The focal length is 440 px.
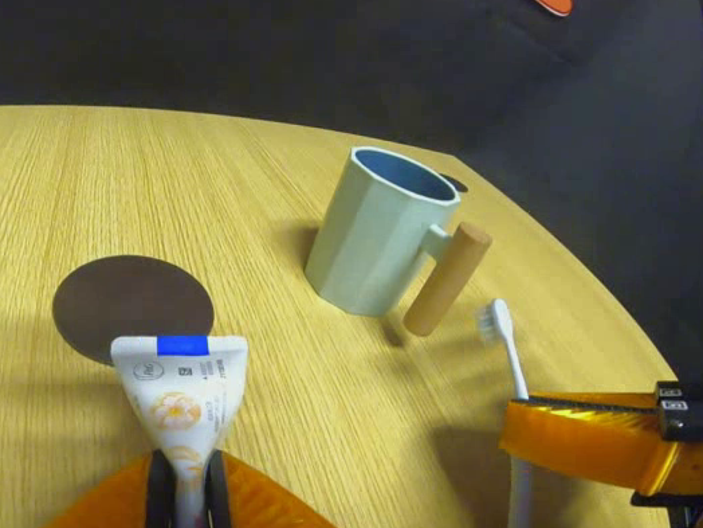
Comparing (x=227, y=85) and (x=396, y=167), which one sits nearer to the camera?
(x=396, y=167)

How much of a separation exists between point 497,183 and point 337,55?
0.41m

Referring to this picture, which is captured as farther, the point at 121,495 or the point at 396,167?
the point at 396,167

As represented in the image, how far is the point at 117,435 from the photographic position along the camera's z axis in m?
0.15

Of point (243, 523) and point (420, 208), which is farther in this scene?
point (420, 208)

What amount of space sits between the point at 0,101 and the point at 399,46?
0.52 meters

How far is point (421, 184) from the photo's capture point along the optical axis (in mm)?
291

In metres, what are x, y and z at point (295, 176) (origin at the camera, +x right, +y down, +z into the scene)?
(-0.053, -0.101, 0.432)

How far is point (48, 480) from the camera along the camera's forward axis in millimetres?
122

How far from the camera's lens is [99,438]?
0.15 meters

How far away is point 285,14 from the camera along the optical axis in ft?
1.39

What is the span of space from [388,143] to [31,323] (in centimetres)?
58.3

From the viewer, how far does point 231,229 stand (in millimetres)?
316

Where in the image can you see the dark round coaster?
[128, 306]

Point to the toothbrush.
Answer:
(518, 517)

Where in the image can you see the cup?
(377, 233)

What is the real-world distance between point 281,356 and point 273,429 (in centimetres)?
5.2

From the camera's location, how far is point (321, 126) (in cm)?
58.3

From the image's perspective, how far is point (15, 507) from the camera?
105mm

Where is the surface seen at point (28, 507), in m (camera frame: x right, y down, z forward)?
(-0.116, 0.114, 0.108)

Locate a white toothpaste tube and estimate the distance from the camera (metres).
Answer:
(180,394), 0.119 metres
